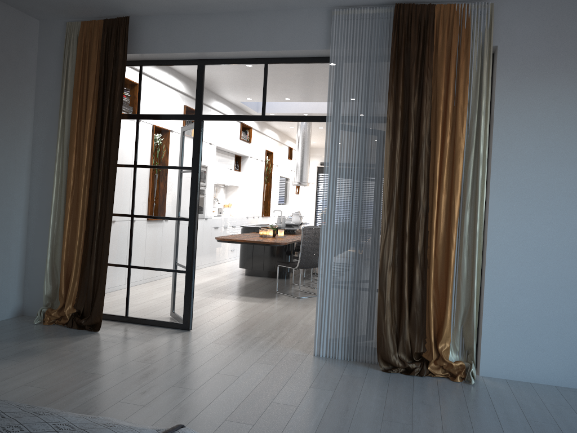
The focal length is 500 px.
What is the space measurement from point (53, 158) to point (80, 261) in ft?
3.66

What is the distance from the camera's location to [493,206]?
4073 mm

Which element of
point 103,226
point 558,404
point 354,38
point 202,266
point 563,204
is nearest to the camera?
point 558,404

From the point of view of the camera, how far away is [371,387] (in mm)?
3678

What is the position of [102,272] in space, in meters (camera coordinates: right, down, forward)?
(-1.76, 0.65, 4.73)

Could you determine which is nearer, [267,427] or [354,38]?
[267,427]

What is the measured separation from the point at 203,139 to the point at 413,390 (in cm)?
667

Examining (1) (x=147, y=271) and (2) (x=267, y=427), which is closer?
(2) (x=267, y=427)

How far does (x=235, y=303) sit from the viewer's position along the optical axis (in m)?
6.42

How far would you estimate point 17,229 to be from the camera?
5082 millimetres

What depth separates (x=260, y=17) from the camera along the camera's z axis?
4606mm

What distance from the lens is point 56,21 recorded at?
203 inches

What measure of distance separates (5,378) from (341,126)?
3.19 metres

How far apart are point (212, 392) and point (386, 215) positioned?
191cm

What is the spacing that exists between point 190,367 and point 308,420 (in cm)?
122

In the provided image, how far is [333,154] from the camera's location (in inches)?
172

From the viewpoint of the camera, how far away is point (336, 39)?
4391mm

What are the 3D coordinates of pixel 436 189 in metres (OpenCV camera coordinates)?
(1.20, -0.12, 4.05)

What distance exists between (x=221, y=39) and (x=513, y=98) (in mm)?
2629

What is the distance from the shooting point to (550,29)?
399cm

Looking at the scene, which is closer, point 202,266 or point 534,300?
point 534,300

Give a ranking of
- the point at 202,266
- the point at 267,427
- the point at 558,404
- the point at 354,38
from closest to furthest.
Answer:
the point at 267,427 → the point at 558,404 → the point at 354,38 → the point at 202,266

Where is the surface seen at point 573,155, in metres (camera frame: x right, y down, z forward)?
(2.25, -0.37, 3.93)
